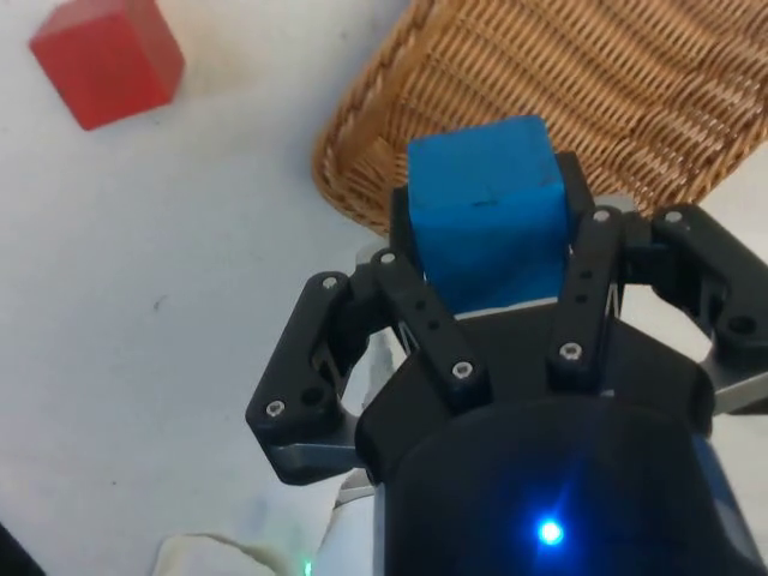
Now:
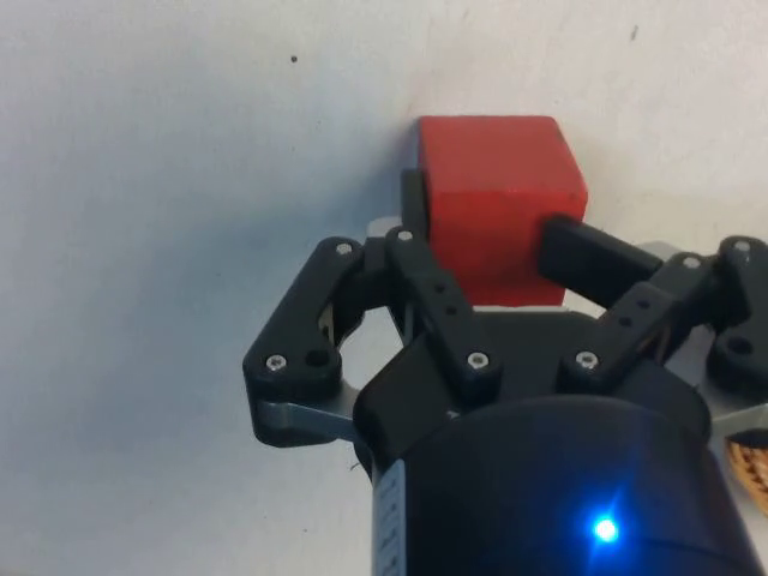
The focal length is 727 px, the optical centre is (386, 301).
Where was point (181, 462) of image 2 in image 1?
[31, 330]
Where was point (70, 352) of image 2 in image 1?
out of view
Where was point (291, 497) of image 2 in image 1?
[127, 344]
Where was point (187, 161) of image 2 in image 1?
out of view
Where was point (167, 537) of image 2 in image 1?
[61, 399]
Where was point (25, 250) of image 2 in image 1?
out of view
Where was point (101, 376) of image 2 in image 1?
out of view
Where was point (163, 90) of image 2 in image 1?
out of view
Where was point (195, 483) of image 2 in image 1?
[51, 346]
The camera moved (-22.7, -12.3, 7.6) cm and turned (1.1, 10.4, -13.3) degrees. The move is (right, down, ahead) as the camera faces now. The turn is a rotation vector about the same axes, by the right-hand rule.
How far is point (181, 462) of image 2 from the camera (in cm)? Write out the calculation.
Match in image 1: (31, 330)
Lens distortion: small
Corrected for the turn = (31, 330) rotated by (-1.1, -10.4, 13.3) degrees = (-148, 240)
Parallax in x = -148 - 181 = -329 px
Pixels from centre = -148 - 386 = -534 px
Depth = (focal length * move right - pixels from centre * move ahead) / parallax = (727 * (-22.7) - (-534) * 7.6) / (-329) = (-16502.9 - (-4058.4)) / (-329) = -12444.5 / (-329) = 37.8 cm
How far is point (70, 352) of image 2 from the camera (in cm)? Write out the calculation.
Match in image 1: out of view, so can't triangulate
Estimated depth ~ 33.2 cm
